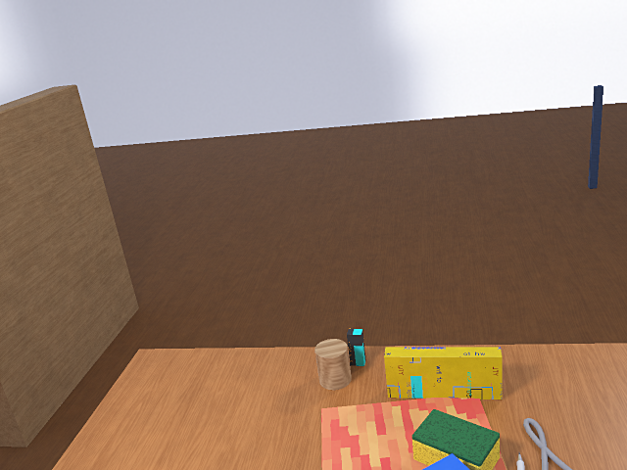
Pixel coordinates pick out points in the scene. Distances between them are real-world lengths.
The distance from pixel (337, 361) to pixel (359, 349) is 6.1 centimetres.
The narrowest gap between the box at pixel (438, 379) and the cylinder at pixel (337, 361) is 5.8 centimetres.
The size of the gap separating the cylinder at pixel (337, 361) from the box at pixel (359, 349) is 1.5 centimetres.
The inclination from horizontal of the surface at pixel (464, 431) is 0°.
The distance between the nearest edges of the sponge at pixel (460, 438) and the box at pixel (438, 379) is 6.8 centimetres.
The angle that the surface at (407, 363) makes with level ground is 90°.
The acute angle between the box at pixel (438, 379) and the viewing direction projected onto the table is 76°.
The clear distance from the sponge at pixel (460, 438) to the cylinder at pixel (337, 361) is 15.7 centimetres.
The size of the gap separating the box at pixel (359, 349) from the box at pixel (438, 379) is 6.3 centimetres.
